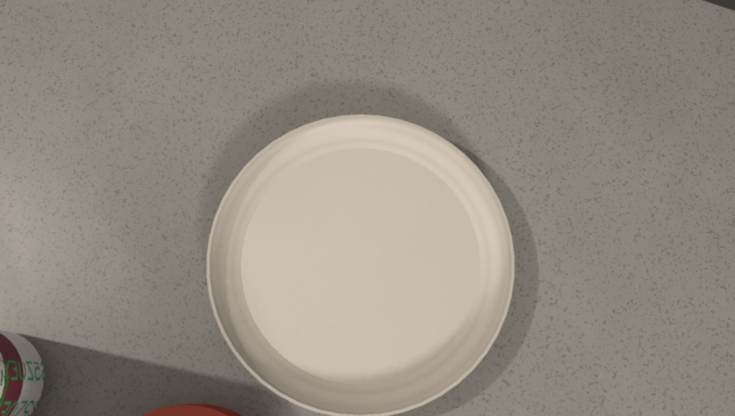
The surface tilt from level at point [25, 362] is 90°.
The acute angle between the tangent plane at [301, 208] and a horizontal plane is 0°.
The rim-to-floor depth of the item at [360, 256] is 0.011 meters.
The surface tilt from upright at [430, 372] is 64°.
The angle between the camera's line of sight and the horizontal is 74°.
